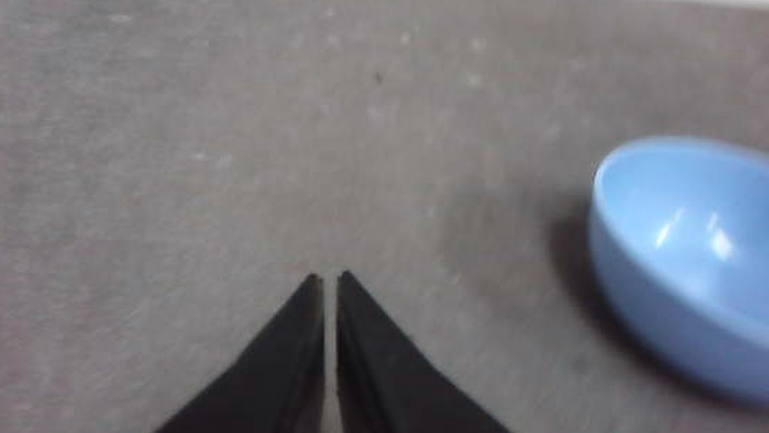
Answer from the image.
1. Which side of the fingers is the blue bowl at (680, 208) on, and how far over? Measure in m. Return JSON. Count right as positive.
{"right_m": 0.178}
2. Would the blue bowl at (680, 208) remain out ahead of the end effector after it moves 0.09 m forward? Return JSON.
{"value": true}
